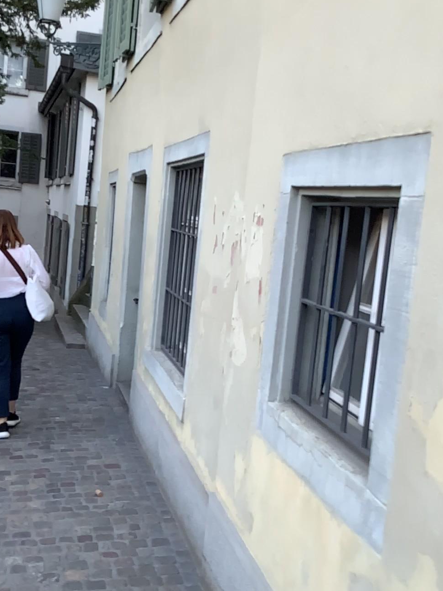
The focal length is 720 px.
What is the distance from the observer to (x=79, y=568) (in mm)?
3308

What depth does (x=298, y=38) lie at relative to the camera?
258 centimetres

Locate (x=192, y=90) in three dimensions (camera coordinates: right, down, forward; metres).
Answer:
(-0.18, -1.26, 4.42)

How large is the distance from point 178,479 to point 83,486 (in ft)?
2.51

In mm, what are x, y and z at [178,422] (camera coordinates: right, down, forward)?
(-249, 739, 4250)

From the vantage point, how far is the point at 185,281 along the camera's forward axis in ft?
14.9

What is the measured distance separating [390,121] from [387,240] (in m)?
0.33

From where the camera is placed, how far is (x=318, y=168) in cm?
236

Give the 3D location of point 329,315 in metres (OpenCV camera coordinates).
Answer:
(0.36, 0.07, 2.44)

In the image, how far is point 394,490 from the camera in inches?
67.6

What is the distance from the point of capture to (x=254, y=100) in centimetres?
308

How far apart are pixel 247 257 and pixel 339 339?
0.96 metres

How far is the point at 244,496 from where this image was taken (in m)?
2.87

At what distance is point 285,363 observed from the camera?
2.61 metres

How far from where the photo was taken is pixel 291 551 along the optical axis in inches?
91.4
